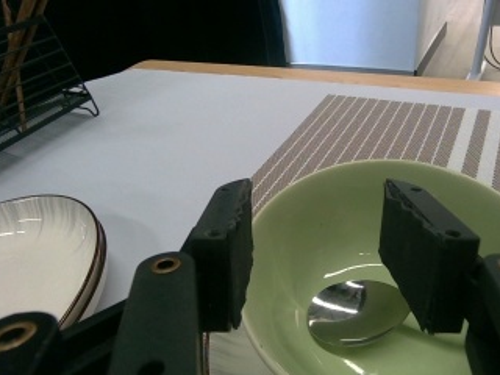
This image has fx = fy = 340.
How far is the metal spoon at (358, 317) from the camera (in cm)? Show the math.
Real size ≈ 3.0 cm
Edge pixels: (354, 282), (361, 344)
Apparent size = sqrt((361 - 354)^2 + (344 - 282)^2) = 62 px
Depth = focal length * real size / apparent size = 340 * 3.0 / 62 = 16.5 cm
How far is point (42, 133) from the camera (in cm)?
44.8
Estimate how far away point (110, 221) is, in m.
0.289
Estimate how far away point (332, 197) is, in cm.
18.3
